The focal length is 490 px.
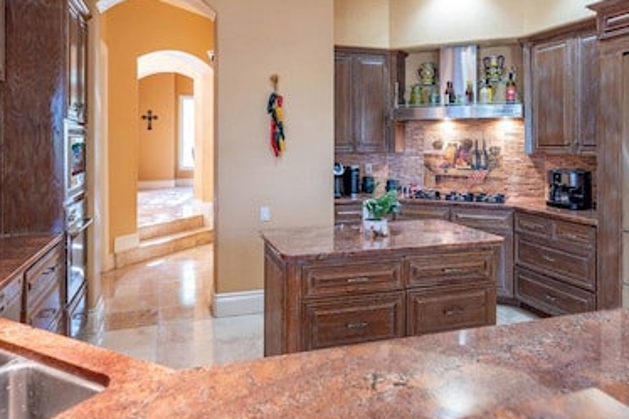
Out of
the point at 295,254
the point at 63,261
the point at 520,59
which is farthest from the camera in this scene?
the point at 520,59

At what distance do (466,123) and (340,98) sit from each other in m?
1.34

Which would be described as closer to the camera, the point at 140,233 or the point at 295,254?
the point at 295,254

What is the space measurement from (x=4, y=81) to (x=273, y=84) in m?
2.00

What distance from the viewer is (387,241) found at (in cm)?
269

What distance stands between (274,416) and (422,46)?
461cm

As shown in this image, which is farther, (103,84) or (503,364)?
(103,84)

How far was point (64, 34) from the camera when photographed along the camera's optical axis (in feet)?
9.45

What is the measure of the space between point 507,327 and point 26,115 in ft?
9.34

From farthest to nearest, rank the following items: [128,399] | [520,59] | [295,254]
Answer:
1. [520,59]
2. [295,254]
3. [128,399]

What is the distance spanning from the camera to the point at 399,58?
4.99 metres

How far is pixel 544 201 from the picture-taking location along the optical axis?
14.6 ft

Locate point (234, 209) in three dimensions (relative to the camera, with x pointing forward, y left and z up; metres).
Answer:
(4.19, 0.67, 0.02)

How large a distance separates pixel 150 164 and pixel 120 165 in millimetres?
6136

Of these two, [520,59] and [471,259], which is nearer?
[471,259]

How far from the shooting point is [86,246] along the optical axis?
3.89m

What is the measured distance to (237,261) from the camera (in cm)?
427

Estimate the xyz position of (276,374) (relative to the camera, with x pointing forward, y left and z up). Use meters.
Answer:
(1.08, 0.08, -0.34)

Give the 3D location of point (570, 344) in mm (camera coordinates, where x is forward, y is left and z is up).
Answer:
(1267, -658, -338)

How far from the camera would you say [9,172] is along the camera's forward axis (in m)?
2.91

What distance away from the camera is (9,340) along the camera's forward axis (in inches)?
55.5

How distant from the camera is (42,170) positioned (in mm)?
2945

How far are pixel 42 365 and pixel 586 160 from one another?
13.8 ft
